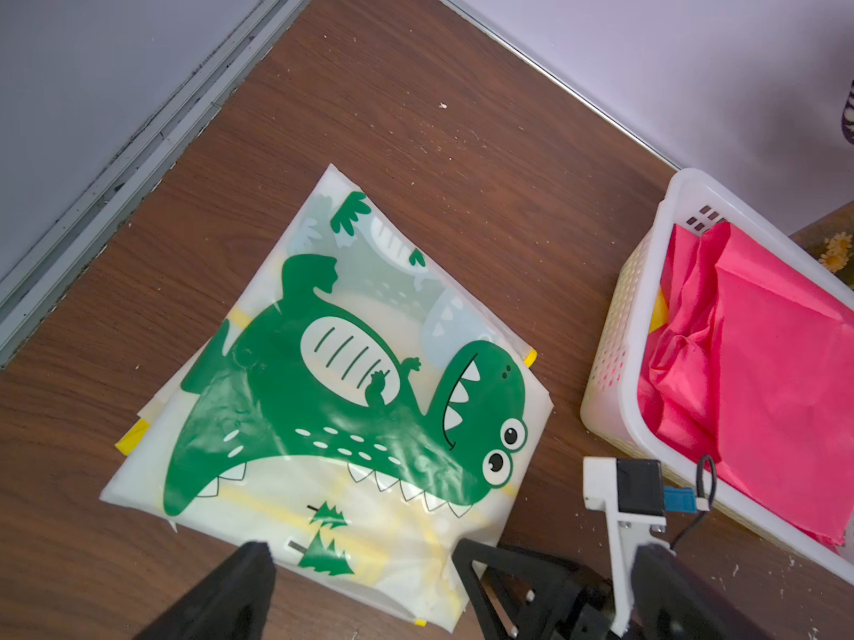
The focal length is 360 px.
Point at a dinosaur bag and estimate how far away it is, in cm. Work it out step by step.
Position in the image: (341, 436)
Endpoints: (216, 332), (520, 481)
Apparent size = √((520 - 216)² + (481 - 332)²) = 339 px
Real size ≈ 22.7 cm
Distance = focal length · real size / apparent size = 360 · 22.7 / 339 = 24.1 cm
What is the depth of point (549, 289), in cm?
38.2
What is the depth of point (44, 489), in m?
0.216
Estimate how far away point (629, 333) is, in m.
0.266
